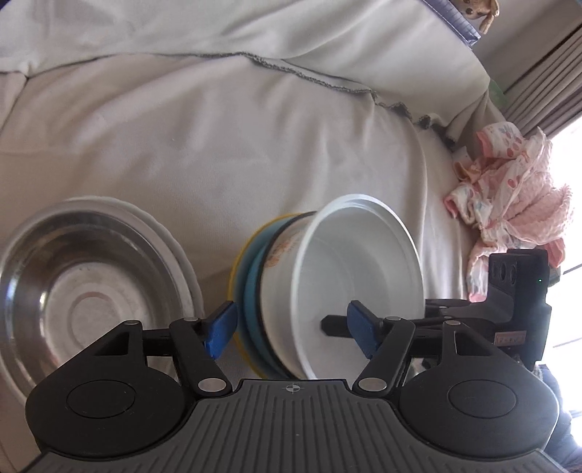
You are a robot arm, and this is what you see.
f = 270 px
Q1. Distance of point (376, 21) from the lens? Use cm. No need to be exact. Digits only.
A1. 38

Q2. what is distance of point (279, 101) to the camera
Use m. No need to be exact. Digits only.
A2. 0.37

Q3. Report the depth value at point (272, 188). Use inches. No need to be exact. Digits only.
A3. 12

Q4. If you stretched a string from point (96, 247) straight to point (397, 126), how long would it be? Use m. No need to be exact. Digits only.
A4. 0.59

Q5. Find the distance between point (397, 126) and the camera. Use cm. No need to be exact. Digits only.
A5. 54

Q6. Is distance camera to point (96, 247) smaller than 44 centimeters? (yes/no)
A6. yes

